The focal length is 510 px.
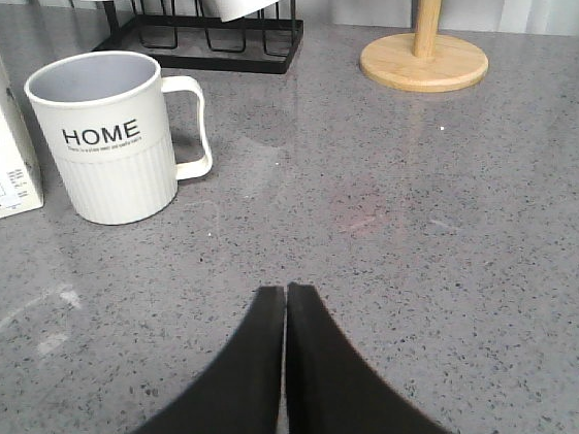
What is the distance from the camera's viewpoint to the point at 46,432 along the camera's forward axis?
245 mm

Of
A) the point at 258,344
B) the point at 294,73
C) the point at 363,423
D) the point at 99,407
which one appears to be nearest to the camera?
the point at 363,423

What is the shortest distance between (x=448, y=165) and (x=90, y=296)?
0.920 ft

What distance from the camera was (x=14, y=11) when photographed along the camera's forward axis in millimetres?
734

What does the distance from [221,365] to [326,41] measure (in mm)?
589

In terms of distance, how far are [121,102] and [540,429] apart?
28.2 centimetres

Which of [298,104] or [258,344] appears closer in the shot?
[258,344]

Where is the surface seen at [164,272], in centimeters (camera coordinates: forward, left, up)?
(32.3, 7.9, -3.5)

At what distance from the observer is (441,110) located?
47.6 cm

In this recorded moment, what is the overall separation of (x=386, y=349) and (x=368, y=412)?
217 mm

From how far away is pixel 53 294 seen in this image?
12.26 inches

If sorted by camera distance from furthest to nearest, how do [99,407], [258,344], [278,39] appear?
[278,39] > [99,407] > [258,344]

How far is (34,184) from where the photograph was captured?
1.202 feet

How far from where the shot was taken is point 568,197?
372mm

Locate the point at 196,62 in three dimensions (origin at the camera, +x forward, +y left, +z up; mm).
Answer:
(565, 104, 174)

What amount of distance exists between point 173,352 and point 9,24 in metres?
0.632

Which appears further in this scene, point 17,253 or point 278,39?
point 278,39

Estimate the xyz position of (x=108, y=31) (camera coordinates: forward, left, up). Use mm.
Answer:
(669, 240, 247)

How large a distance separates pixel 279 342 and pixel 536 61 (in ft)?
1.870

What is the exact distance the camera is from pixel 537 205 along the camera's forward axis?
36.6 centimetres

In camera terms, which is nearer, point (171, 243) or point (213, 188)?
point (171, 243)

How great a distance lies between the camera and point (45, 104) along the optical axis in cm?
30.2

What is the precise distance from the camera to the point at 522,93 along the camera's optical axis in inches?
19.63
